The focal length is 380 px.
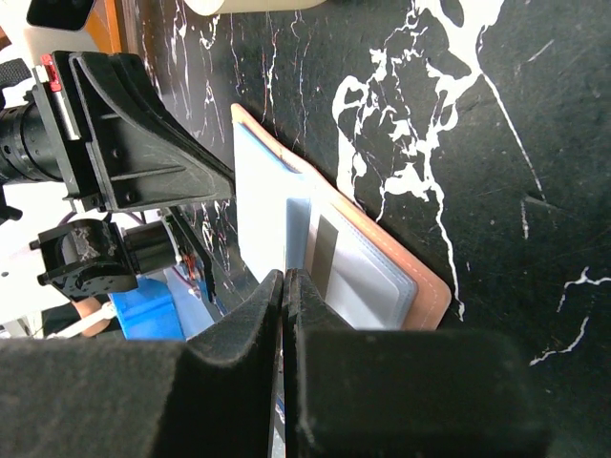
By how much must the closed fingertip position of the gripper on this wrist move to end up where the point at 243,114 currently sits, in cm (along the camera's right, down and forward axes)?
(-2.5, -8.0, 5.3)

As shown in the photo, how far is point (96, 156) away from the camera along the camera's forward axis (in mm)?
236

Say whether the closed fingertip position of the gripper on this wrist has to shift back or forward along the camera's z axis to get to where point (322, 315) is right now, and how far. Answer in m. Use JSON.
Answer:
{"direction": "back", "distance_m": 0.053}

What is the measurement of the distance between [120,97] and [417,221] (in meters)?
0.20

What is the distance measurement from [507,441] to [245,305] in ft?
0.27

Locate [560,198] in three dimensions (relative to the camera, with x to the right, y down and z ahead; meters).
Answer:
(0.057, -0.008, 0.084)

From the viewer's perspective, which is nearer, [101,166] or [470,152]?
[470,152]

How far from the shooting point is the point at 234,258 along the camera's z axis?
12.47 inches

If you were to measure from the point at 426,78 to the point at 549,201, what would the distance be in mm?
46

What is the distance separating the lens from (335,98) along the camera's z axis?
0.14m

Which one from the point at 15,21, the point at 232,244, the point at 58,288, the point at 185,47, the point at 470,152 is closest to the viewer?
the point at 470,152

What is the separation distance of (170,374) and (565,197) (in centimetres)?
8.8

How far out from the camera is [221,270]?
1.250 feet

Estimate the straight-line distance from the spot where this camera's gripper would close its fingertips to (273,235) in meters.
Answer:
0.05

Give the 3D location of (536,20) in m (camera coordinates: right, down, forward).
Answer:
(0.048, -0.044, 0.077)

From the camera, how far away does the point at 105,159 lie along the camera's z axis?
236 millimetres

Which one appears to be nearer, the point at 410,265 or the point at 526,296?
the point at 526,296

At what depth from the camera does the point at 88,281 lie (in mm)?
397

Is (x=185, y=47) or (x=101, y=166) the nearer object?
(x=101, y=166)

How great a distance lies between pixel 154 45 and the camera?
33.3cm

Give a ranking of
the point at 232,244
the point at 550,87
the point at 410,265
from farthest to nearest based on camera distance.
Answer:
the point at 232,244
the point at 410,265
the point at 550,87

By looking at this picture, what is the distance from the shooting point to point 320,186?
0.520 ft

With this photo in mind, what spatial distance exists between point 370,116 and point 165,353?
0.11 metres

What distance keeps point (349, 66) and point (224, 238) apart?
22.1 cm

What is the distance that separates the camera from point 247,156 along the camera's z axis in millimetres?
199

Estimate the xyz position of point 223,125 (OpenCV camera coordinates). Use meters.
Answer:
(-0.054, -0.070, 0.246)

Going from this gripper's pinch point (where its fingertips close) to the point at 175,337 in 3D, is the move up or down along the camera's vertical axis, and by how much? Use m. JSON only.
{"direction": "down", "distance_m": 0.220}
